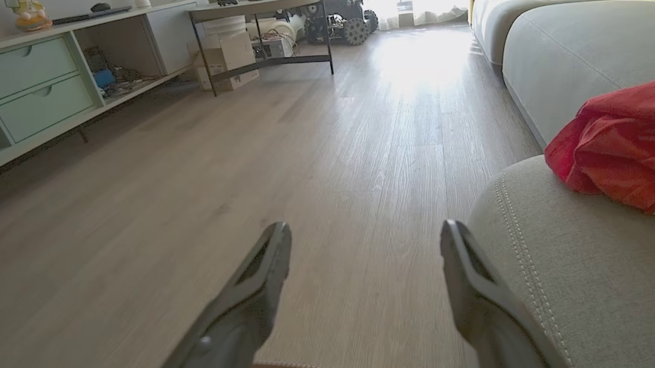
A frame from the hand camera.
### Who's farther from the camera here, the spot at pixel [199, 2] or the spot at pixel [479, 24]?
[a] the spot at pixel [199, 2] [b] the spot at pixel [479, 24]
a

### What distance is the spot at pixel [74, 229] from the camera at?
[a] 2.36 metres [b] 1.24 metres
b

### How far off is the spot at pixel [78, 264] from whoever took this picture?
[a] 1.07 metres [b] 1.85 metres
a

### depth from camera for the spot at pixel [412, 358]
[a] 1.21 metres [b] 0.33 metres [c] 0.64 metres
c

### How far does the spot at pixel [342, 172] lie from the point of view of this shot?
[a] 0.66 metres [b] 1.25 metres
b

